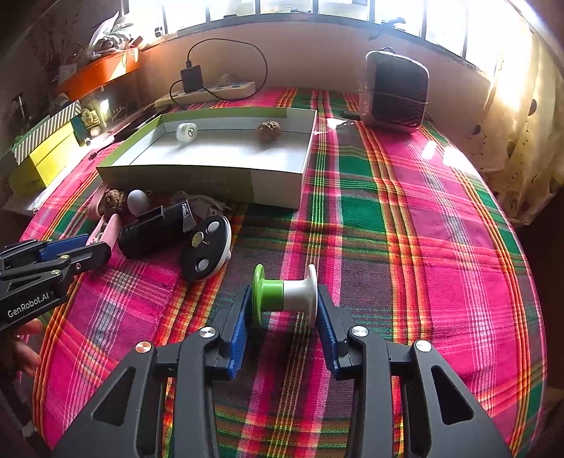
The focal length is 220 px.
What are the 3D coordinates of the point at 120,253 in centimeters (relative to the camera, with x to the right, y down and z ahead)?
(-13.6, 1.4, 14.7)

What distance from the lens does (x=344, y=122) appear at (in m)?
0.302

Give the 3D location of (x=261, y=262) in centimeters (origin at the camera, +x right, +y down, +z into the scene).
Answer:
(-1.2, 1.7, 14.3)

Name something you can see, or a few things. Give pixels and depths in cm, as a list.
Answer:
- green-and-white spool [286,298]: 9.9 cm

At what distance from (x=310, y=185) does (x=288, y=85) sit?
17.16 inches

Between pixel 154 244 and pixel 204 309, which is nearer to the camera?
pixel 204 309

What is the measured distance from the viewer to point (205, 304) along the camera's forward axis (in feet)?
0.405

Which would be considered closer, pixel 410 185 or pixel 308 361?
pixel 308 361

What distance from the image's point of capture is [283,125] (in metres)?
0.254

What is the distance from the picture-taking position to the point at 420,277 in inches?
5.13

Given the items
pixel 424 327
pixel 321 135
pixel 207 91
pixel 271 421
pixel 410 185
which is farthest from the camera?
pixel 207 91

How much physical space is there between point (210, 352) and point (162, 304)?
7.4 cm

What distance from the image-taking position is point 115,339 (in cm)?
10.2

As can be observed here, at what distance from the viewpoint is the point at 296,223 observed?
0.163 m

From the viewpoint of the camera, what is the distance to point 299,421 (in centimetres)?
8.0

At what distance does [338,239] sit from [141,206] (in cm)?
16.5

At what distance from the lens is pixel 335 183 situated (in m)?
0.195

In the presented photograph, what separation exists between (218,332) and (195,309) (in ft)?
0.174
